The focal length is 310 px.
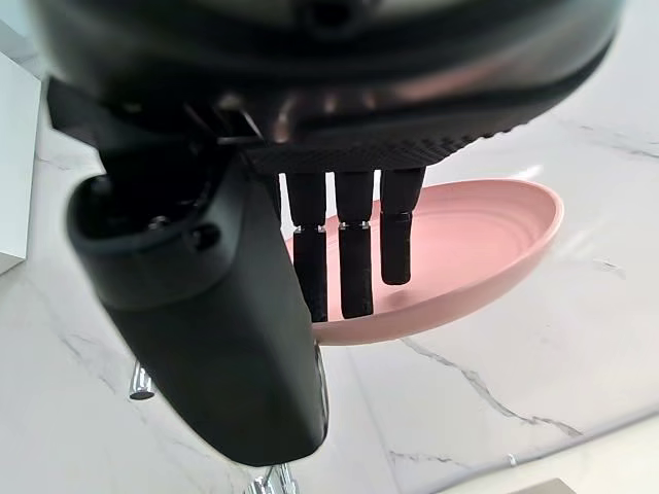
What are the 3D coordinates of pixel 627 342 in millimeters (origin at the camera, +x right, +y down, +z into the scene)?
(393, 120, 410)

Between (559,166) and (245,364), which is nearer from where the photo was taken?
(245,364)

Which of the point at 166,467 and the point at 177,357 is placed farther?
the point at 166,467

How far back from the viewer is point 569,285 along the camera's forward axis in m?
0.449

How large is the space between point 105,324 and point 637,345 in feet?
3.014

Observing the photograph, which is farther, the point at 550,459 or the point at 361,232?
the point at 550,459

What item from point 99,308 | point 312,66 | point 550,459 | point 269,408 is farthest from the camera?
point 99,308

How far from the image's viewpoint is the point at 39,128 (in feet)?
3.208

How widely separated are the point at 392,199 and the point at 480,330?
41.0 centimetres

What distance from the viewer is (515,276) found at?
11.2cm

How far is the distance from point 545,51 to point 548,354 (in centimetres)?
50.1

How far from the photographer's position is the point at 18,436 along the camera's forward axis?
638 millimetres

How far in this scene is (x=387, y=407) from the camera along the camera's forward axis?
0.468 metres

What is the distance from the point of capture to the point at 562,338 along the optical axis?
1.420 feet

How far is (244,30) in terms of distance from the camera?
0.038 m

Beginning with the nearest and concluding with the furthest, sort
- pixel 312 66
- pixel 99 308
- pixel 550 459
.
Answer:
pixel 312 66
pixel 550 459
pixel 99 308

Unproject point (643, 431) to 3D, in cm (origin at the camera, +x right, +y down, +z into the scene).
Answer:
(36.7, 21.3, 35.6)

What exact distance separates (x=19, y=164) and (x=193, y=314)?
115.8 centimetres

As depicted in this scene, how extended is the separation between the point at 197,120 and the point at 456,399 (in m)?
0.501

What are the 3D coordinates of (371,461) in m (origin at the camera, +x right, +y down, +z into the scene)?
(0.053, 0.305, 0.453)

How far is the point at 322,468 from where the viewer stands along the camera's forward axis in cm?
46.6

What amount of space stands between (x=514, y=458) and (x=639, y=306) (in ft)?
0.882

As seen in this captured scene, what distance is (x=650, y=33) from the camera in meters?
0.523
